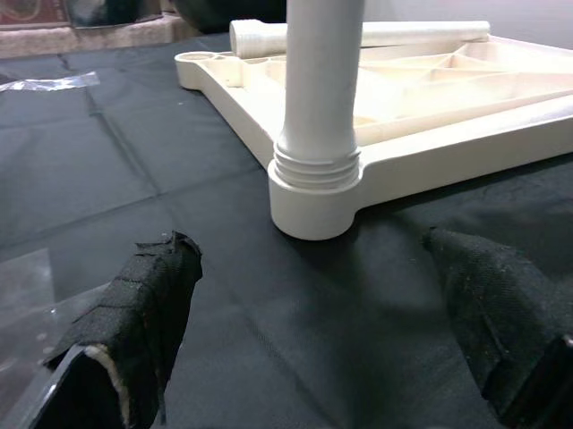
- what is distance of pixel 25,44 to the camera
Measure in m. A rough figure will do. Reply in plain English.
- 0.82 metres from the camera.
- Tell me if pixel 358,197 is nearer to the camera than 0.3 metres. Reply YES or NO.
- YES
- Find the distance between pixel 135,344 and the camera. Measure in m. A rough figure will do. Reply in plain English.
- 0.06 metres, roughly.
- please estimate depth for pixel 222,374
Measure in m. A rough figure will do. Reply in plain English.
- Approximately 0.14 metres.
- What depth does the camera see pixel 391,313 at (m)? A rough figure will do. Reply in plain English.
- It's about 0.17 metres away.
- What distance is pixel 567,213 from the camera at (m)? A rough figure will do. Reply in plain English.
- I'd say 0.22 metres.
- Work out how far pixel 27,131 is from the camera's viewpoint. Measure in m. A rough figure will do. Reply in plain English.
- Around 0.34 metres.
